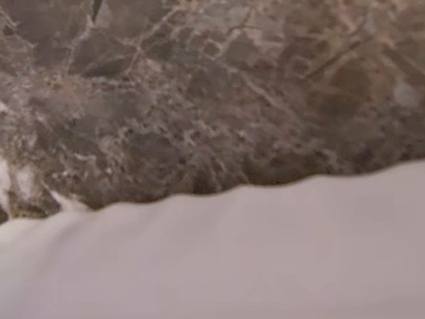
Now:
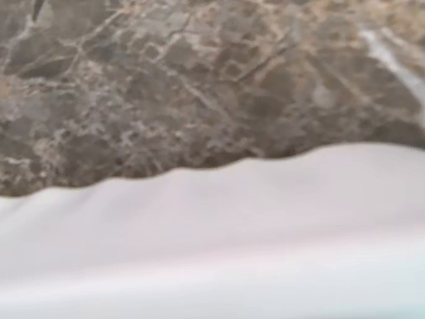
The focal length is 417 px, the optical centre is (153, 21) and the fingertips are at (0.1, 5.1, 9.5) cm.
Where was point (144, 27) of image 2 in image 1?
[202, 23]
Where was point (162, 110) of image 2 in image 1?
[224, 109]
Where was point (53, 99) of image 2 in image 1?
[115, 97]
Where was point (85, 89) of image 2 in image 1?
[146, 88]
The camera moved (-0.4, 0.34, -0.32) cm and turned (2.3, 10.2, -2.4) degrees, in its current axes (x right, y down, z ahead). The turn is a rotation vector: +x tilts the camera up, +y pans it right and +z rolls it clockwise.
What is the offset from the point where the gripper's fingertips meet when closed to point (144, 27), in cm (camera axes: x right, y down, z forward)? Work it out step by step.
In image 1: (202, 23)
Lens distortion: small
Corrected for the turn = (202, 23) rotated by (-2.3, -10.2, 2.4) degrees = (127, 40)
Parallax in x = 127 - 144 = -17 px
Pixels from centre = 127 - 153 = -26 px
Depth = (focal length · move right - pixels from centre · move ahead) / parallax = (417 · (-0.4) - (-26) · (-0.32)) / (-17) = (-166.8 - 8.32) / (-17) = -175.12 / (-17) = 10.3 cm
Right of the camera = (x - centre x) · depth / focal length = (144 - 153) · 10.3 / 417 = -0.2 cm
Down from the camera = (y - centre y) · depth / focal length = (27 - 21) · 10.3 / 417 = 0.1 cm
Offset = (right, down, depth) - fingertips = (-0.2, 0.1, 10.3) - (0.1, 5.1, 9.5) = (-0.3, -5.0, 0.8) cm
Would closing now pinch that exact spot? no
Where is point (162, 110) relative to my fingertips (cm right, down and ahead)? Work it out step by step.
In image 1: (224, 109)
Lens distortion: small
Corrected for the turn = (224, 109) rotated by (-2.3, -10.2, 2.4) degrees = (145, 127)
Parallax in x = 145 - 162 = -17 px
Pixels from centre = 145 - 153 = -8 px
Depth = (focal length · move right - pixels from centre · move ahead) / parallax = (417 · (-0.4) - (-8) · (-0.32)) / (-17) = (-166.8 - 2.56) / (-17) = -169.36 / (-17) = 10.0 cm
Right of the camera = (x - centre x) · depth / focal length = (162 - 153) · 10.0 / 417 = 0.2 cm
Down from the camera = (y - centre y) · depth / focal length = (110 - 21) · 10.0 / 417 = 2.1 cm
Offset = (right, down, depth) - fingertips = (0.2, 2.1, 10.0) - (0.1, 5.1, 9.5) = (0.1, -3.0, 0.5) cm
Would closing now pinch that exact spot? no
